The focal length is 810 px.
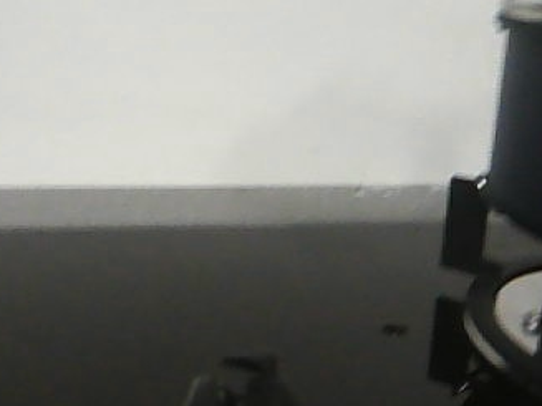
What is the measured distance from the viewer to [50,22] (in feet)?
1.694

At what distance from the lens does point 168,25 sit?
534 millimetres

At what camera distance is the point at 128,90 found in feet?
1.779

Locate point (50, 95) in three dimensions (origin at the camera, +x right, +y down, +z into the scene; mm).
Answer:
(-145, -71, 531)

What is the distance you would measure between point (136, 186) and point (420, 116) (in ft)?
0.690

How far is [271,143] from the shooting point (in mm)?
578

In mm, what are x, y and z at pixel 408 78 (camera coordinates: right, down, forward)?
(98, -88, 585)

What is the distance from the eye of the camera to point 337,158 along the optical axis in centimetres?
59.3

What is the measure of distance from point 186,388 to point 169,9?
0.949 ft

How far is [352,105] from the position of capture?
0.582 m

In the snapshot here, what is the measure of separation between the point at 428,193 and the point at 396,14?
0.127 metres

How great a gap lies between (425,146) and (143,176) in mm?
207

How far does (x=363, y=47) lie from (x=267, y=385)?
0.484 m

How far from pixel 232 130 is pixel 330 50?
87 millimetres

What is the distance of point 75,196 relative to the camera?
534 mm

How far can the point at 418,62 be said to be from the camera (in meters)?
0.583

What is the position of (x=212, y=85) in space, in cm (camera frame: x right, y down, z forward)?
(-4.0, -8.0, 55.4)

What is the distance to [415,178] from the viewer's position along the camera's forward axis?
24.09 inches
